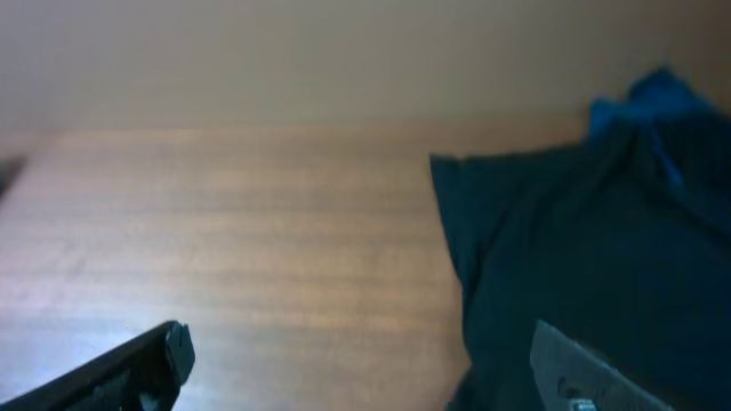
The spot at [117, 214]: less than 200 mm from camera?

No

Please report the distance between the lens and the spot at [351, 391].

289 mm

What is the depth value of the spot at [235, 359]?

317 mm

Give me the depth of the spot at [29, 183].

561 mm

